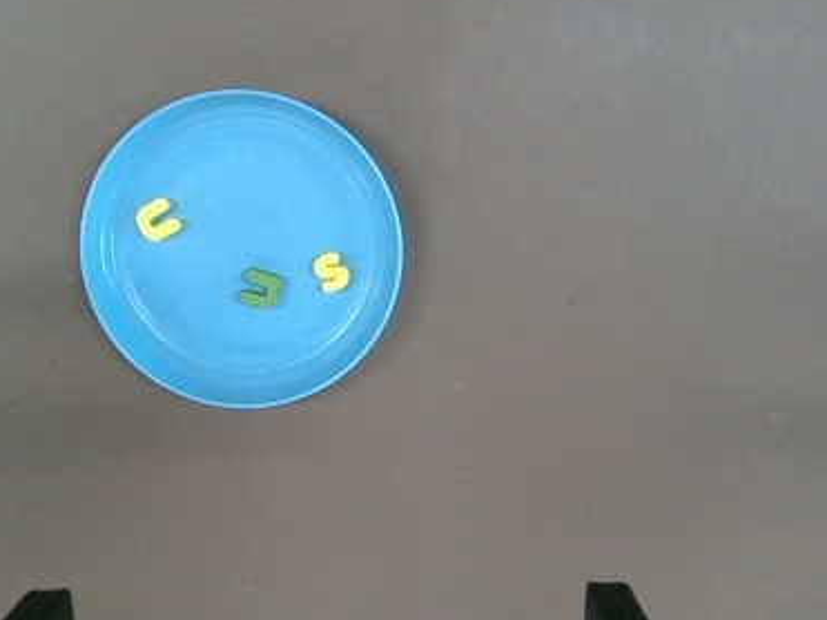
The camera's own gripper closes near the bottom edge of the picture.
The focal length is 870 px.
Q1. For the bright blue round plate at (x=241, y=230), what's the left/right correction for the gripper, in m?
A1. left by 0.084

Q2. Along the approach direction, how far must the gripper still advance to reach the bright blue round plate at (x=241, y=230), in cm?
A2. 39.0

